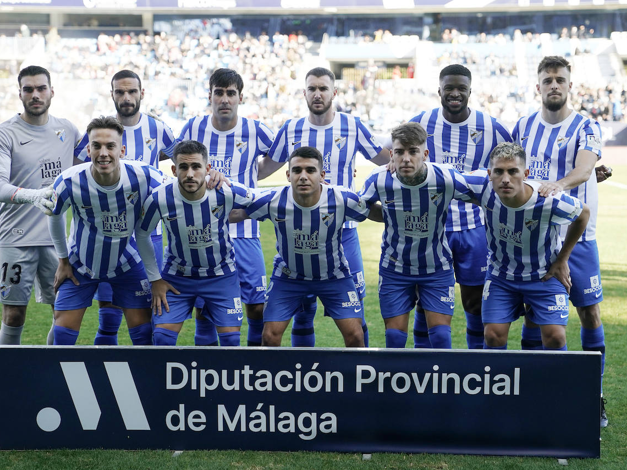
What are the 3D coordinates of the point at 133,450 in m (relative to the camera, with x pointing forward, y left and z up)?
(3.60, 0.89, -1.07)

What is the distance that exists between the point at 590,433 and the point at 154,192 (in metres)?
2.62

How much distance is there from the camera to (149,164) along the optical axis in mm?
4875

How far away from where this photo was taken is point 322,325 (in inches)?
251

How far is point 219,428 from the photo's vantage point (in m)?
3.60

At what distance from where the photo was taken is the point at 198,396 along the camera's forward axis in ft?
11.7

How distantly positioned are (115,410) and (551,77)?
10.1 feet

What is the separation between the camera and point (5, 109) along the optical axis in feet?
95.1

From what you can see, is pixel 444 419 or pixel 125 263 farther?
pixel 125 263

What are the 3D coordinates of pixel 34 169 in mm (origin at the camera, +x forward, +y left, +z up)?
(4596, 1775, 417)

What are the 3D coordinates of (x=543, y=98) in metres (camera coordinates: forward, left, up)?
(4.42, -1.38, 0.82)

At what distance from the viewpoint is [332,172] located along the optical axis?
4997 mm

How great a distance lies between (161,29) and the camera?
115 ft

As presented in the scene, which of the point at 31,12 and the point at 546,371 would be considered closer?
the point at 546,371

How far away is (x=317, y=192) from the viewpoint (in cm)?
417

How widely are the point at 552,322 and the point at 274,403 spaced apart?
5.41 ft

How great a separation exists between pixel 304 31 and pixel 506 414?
109ft

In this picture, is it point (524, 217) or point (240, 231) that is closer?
point (524, 217)

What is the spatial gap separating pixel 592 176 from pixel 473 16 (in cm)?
3277

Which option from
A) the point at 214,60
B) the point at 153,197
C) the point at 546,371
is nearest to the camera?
the point at 546,371

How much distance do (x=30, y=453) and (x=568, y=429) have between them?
264 cm

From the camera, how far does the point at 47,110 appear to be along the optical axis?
15.2 feet

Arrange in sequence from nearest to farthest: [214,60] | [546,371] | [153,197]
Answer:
[546,371] < [153,197] < [214,60]
